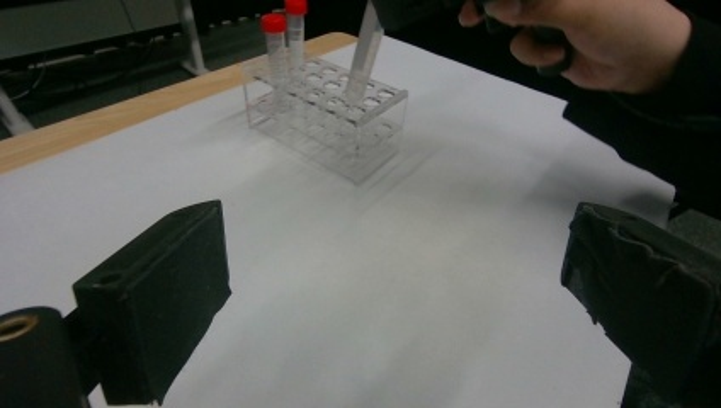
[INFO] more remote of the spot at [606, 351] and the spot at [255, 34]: The spot at [255, 34].
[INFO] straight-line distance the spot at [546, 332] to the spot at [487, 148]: 23cm.
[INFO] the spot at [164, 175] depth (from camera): 35cm.
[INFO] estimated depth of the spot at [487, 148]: 43cm.
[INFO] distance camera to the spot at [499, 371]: 24cm.
